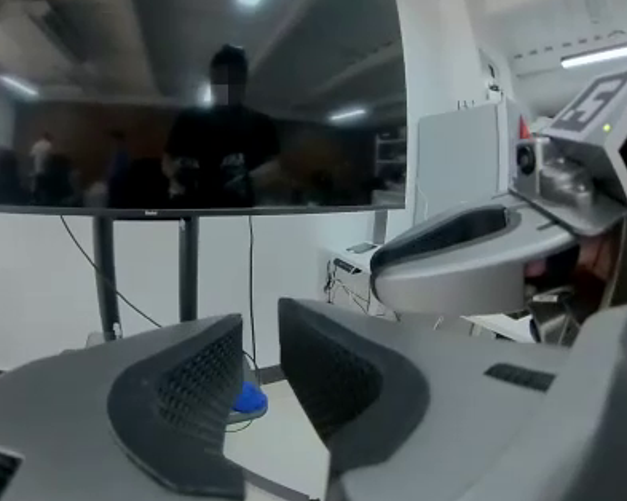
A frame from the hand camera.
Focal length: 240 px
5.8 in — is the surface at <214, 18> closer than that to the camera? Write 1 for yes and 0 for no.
0

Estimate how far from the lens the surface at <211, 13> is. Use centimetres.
27.8 cm

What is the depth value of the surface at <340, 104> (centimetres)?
48.0 cm

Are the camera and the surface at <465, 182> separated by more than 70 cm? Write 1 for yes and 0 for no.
1

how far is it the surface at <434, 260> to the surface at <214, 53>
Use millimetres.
468 mm

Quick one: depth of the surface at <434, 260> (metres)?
0.116 m

